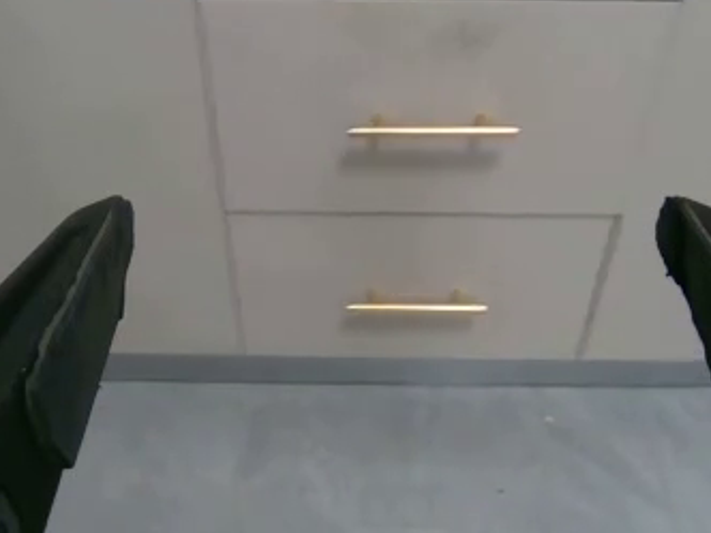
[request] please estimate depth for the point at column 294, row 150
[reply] approx. 64 cm
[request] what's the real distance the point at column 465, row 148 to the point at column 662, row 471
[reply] approx. 47 cm
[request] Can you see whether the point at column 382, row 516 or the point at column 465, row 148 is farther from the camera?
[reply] the point at column 382, row 516
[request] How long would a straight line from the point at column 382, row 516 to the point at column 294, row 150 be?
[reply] approx. 42 cm
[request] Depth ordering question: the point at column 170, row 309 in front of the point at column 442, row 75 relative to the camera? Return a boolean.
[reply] false
